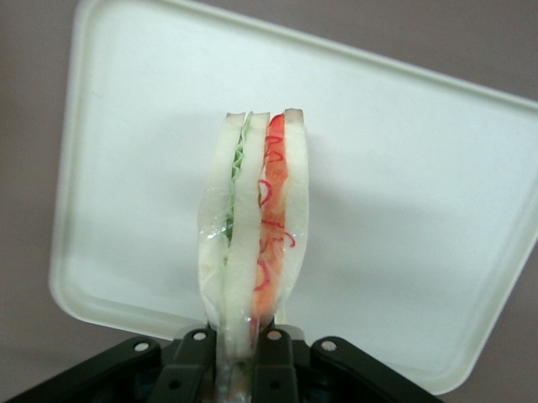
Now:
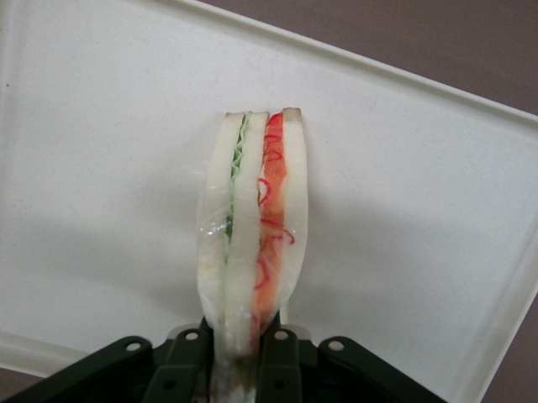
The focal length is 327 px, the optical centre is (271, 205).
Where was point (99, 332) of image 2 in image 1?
[173, 295]
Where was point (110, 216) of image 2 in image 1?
[182, 199]
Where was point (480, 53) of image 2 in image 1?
[485, 51]
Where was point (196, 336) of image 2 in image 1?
on the gripper
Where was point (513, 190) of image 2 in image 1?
[513, 164]
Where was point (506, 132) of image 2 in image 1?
[507, 116]
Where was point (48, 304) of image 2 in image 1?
[132, 273]
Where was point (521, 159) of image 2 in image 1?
[520, 139]
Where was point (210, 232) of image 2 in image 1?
moved
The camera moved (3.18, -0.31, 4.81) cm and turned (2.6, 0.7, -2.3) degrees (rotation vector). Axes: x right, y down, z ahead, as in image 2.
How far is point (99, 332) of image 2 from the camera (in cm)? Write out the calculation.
Same point in image 1: (173, 295)
Lens distortion: small
With the camera's turn undone = (173, 295) rotated by (-2.6, -0.7, 2.3) degrees = (163, 307)
Parallax in x = 163 − 99 = 64 px
Pixels from centre = 163 − 271 = -108 px
Depth = (focal length × move right − pixels from centre × move ahead) ÷ parallax = (327 × 3.18 − (-108) × 4.81) ÷ 64 = (1039.86 − (-519.48)) ÷ 64 = 1559.34 ÷ 64 = 24.4 cm
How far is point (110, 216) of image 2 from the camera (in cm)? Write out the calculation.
Same point in image 1: (182, 199)
Lens distortion: small
With the camera's turn undone = (182, 199) rotated by (-2.6, -0.7, 2.3) degrees = (178, 210)
Parallax in x = 178 − 110 = 68 px
Pixels from centre = 178 − 271 = -93 px
Depth = (focal length × move right − pixels from centre × move ahead) ÷ parallax = (327 × 3.18 − (-93) × 4.81) ÷ 68 = (1039.86 − (-447.33)) ÷ 68 = 1487.19 ÷ 68 = 21.9 cm
